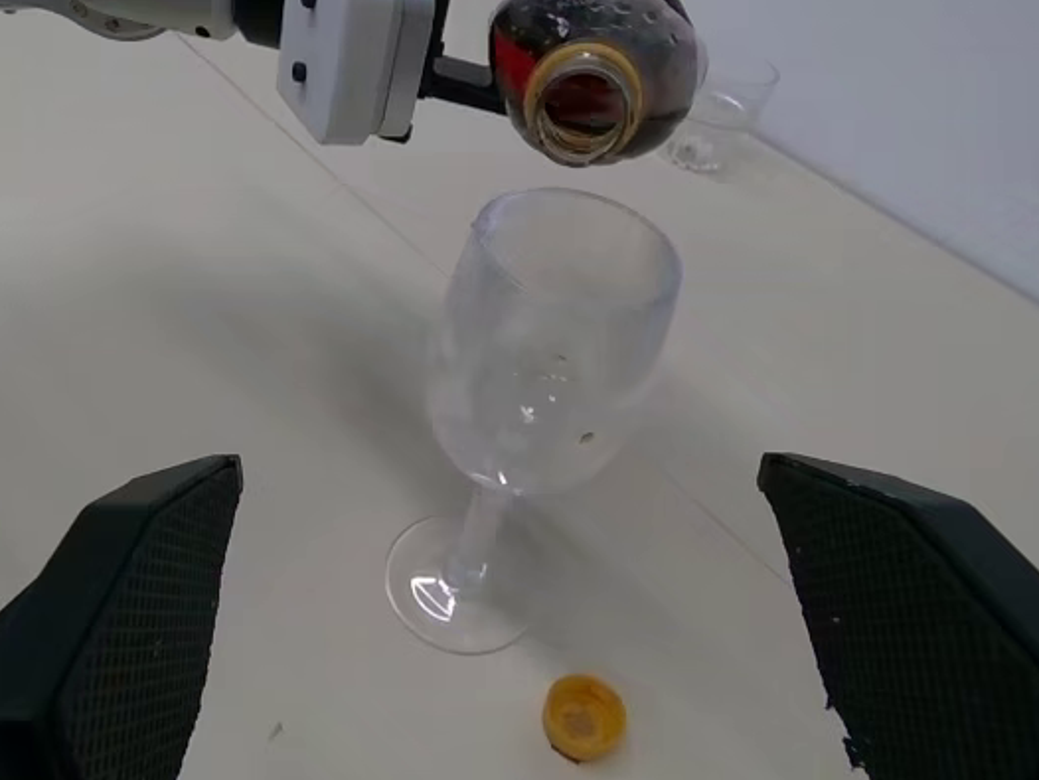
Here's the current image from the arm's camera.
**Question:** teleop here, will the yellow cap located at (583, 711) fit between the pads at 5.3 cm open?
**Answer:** yes

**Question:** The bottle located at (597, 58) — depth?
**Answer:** That's 20.5 cm.

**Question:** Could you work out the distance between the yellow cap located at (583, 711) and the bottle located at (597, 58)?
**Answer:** About 22.3 cm apart.

